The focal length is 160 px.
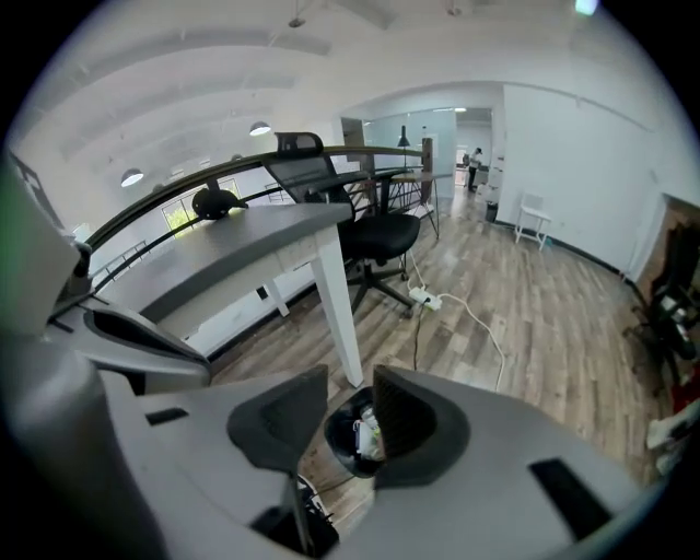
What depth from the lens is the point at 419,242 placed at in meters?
1.789

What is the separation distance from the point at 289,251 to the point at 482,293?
1.352 m

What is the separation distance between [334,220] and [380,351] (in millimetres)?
766

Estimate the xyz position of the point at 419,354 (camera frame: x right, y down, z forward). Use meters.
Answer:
(0.353, 0.375, 0.789)

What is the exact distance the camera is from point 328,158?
0.981 meters

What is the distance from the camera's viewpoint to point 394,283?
1259mm

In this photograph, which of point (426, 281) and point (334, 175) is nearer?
point (334, 175)

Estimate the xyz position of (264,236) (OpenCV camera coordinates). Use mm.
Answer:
(-111, -59, 192)

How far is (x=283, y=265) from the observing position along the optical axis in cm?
25.2

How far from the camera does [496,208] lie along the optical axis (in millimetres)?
2040

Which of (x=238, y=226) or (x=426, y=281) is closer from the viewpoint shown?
(x=238, y=226)

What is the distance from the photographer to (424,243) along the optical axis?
1759mm

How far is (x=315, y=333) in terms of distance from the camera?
3.266 feet

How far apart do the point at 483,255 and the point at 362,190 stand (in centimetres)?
141.4

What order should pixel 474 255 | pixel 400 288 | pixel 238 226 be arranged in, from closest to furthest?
1. pixel 238 226
2. pixel 400 288
3. pixel 474 255

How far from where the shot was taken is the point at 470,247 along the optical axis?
1.587 meters

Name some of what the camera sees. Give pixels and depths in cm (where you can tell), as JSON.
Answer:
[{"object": "trash", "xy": [364, 434], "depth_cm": 48.0}, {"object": "bin", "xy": [335, 432]}, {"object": "chair", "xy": [372, 236], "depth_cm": 73.4}, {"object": "wood floor", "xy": [526, 327]}, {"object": "cable", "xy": [474, 317]}]

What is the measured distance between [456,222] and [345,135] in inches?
152.68
